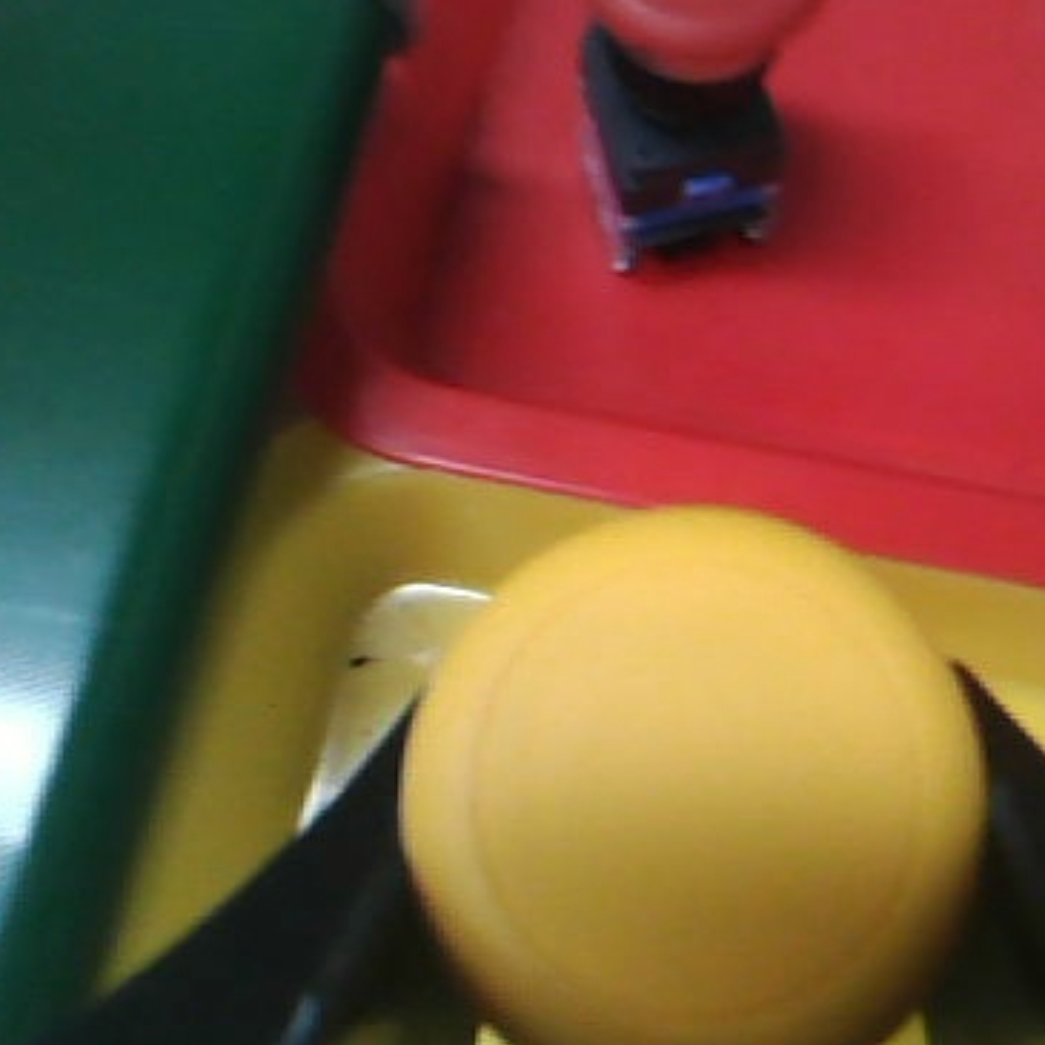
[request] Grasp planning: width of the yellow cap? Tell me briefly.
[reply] I'd put it at 3.6 cm.
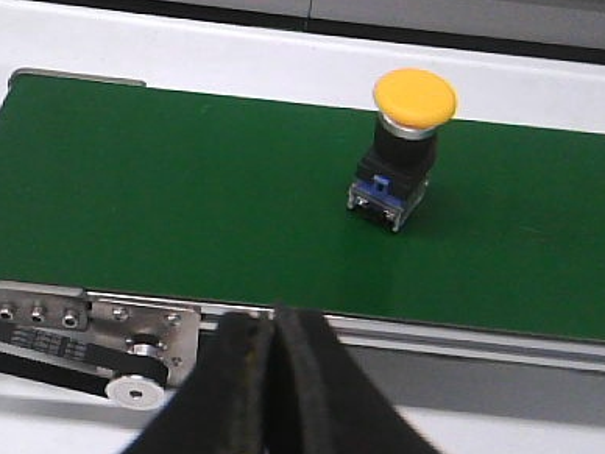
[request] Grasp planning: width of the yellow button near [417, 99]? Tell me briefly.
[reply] I'd put it at 3.6 cm.
